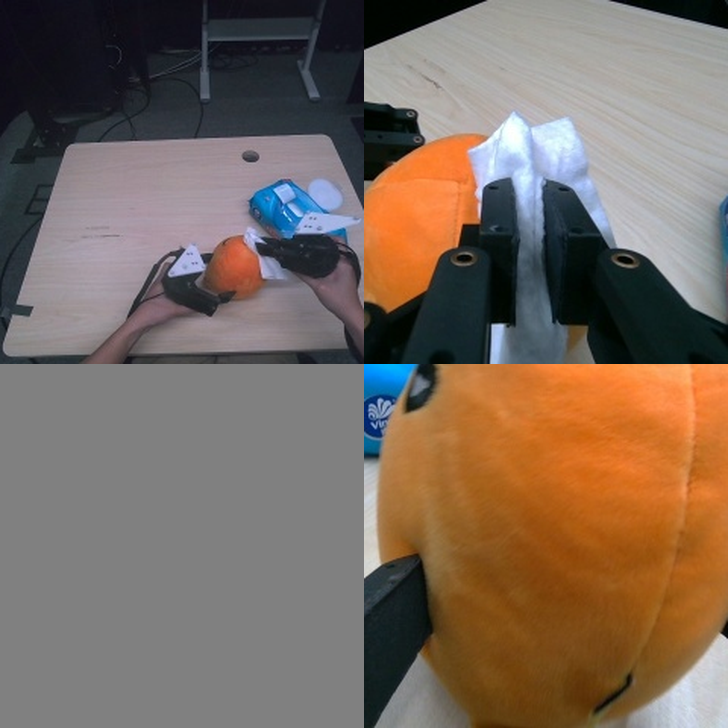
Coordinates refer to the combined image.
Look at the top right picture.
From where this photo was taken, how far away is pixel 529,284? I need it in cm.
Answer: 8.7
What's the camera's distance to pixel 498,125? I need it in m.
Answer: 0.342
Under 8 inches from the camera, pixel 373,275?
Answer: yes
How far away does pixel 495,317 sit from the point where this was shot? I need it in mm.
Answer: 75
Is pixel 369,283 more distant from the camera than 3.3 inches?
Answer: yes
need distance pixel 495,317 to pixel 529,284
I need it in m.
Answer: 0.015
